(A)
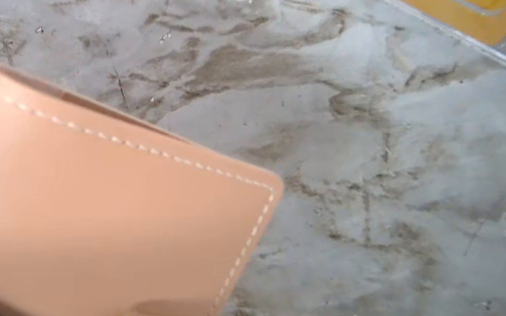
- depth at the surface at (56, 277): 3.0 inches.
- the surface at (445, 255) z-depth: 7.0 inches.
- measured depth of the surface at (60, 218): 2.9 inches.
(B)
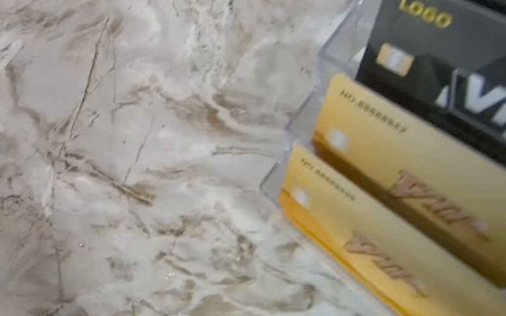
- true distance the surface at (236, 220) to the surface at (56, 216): 4.9 inches.
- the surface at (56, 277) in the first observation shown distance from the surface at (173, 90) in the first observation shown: 4.7 inches.
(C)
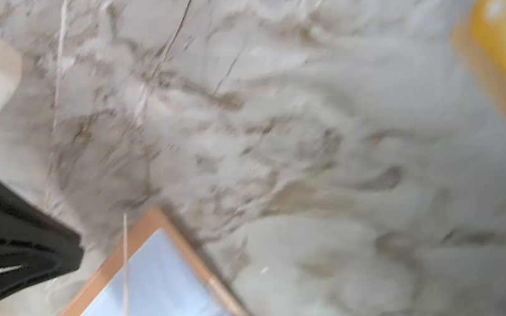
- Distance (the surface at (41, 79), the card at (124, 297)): 8.9 inches.
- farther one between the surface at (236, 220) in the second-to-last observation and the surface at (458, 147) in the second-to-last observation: The surface at (236, 220) in the second-to-last observation.
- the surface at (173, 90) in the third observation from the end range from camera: 7.3 inches.
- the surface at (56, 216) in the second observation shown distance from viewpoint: 10.3 inches.
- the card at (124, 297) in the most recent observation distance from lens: 10.3 inches.
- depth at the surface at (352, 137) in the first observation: 7.3 inches.
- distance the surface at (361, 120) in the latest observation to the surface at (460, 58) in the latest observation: 2.1 inches.
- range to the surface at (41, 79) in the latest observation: 14.7 inches.
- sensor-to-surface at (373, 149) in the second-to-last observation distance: 7.0 inches.
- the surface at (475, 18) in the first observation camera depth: 7.3 inches.
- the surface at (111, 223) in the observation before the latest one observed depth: 10.0 inches.
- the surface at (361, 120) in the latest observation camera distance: 10.4 inches.
